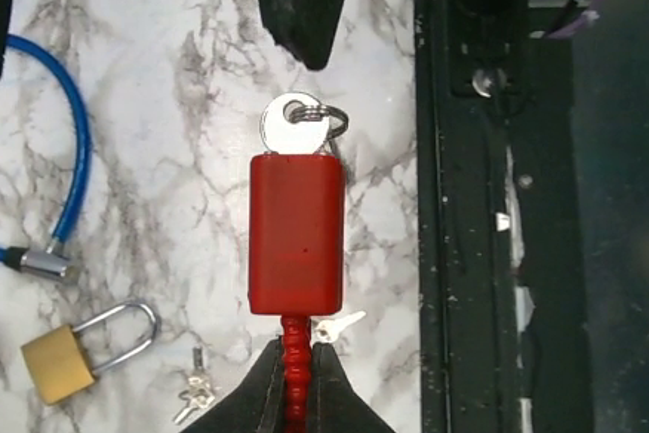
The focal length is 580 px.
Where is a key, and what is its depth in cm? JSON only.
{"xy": [328, 329], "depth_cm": 50.6}
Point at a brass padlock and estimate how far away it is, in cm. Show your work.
Location: (58, 362)
Opposite edges: (32, 377), (156, 315)
Span in the image = sqrt((156 - 32)^2 + (377 - 315)^2) = 139 px
Real span ≈ 11.4 cm
Depth = focal length * real span / span in the image = 580 * 11.4 / 139 = 47.6 cm
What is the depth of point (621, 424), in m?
0.500
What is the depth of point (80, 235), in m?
0.516
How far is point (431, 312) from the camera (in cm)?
51.3
